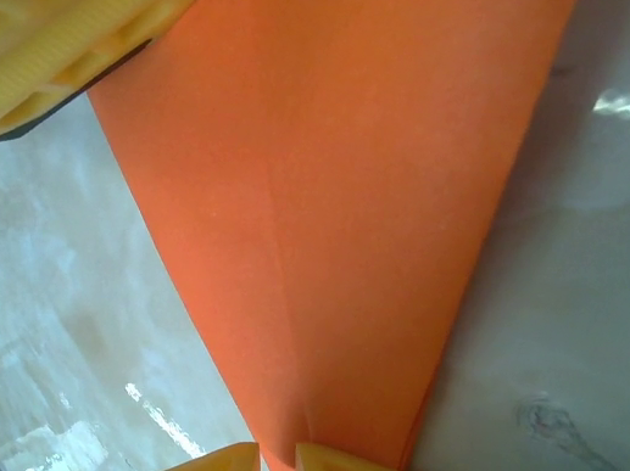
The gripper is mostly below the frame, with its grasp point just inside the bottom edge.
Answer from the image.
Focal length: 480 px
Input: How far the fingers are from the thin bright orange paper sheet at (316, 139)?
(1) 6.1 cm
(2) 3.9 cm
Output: 1
